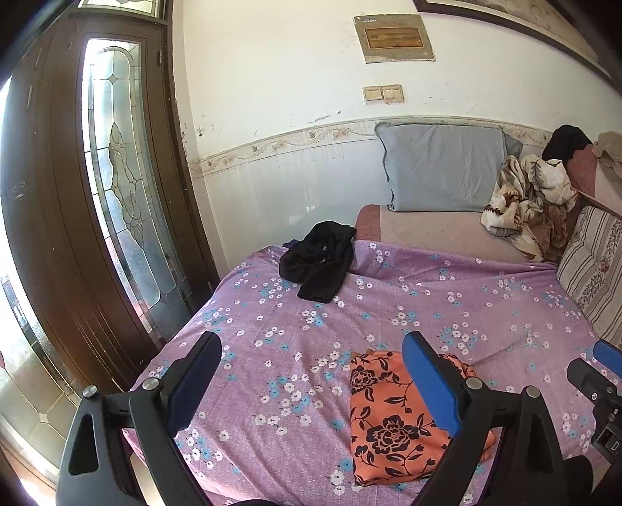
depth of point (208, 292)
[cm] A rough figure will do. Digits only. 129
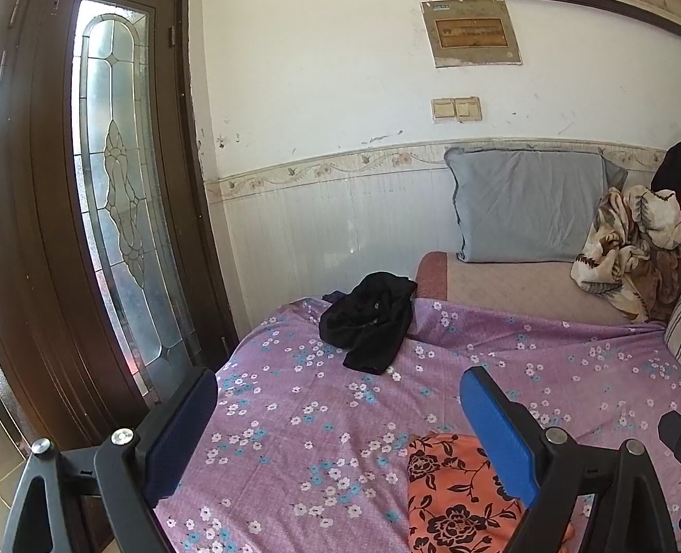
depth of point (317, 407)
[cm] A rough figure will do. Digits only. 69
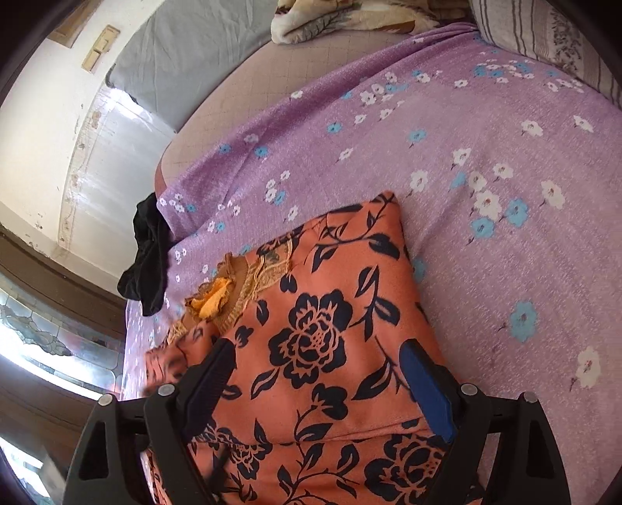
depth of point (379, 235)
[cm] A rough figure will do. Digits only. 16
